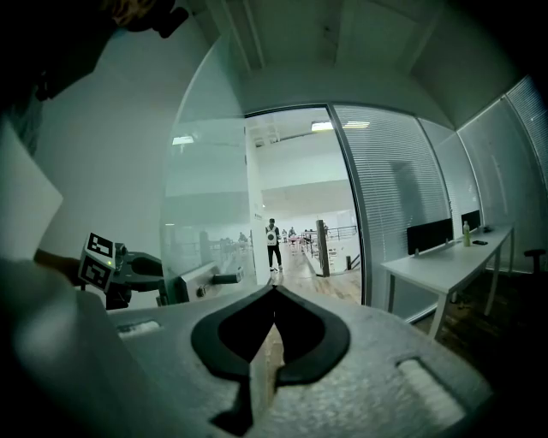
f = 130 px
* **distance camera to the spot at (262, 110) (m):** 1.1
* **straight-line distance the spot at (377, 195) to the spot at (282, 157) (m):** 2.4
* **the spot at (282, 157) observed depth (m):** 2.8
